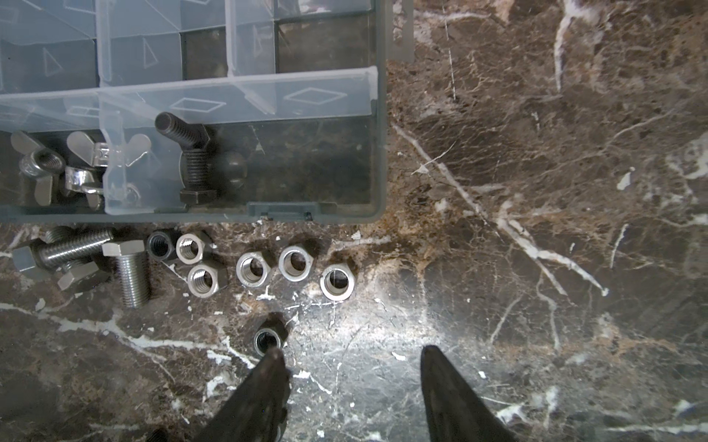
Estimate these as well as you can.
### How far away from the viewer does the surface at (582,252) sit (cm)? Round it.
16

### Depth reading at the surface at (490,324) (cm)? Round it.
17

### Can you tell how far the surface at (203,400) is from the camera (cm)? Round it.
20

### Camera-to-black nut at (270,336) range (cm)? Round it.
19

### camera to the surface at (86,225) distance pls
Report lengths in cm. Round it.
20

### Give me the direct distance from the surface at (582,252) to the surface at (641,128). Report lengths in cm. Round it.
8

